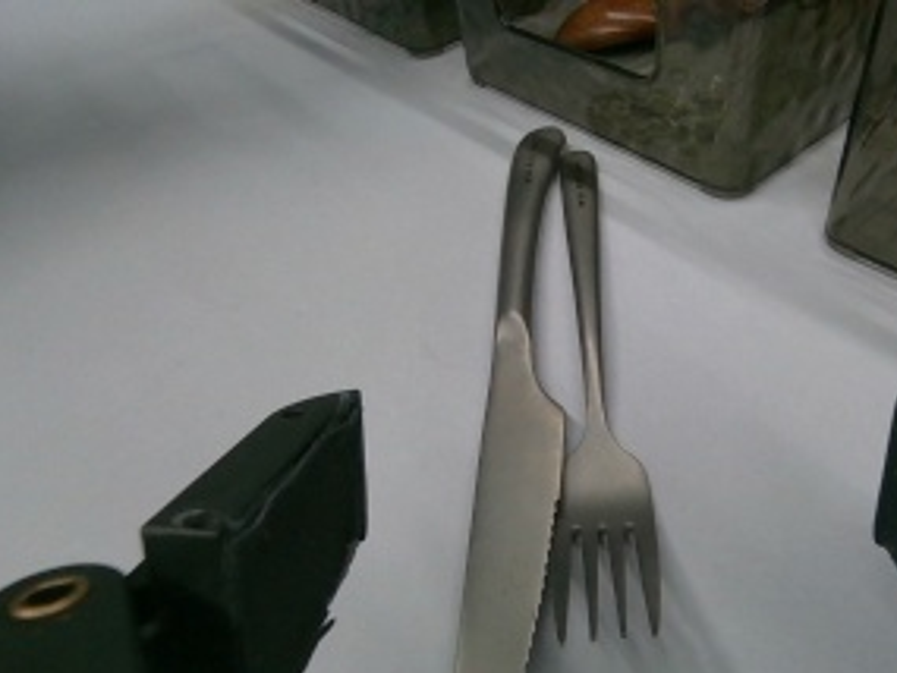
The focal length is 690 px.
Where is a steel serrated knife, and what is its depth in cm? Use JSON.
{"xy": [524, 416], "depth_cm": 17.2}
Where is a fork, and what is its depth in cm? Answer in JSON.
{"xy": [605, 511], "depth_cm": 15.3}
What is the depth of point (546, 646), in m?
0.138
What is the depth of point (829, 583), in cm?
14.0
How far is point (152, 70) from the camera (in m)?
0.348
